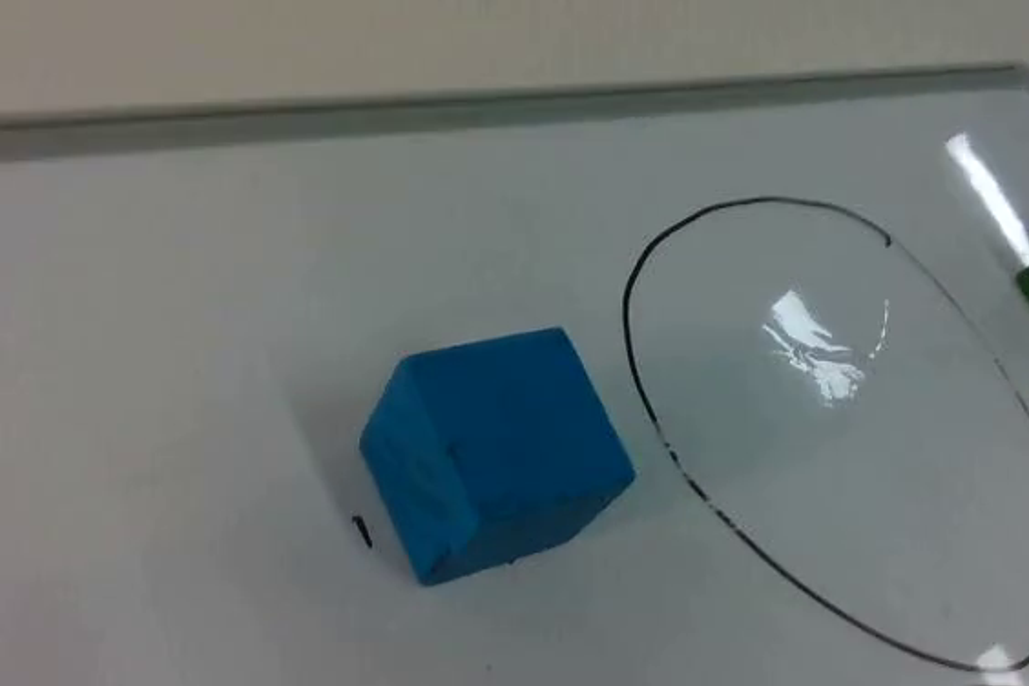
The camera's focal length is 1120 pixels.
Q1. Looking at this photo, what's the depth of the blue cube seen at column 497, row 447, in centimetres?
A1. 28.1 cm

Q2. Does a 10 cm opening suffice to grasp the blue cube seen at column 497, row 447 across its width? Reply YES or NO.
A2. YES

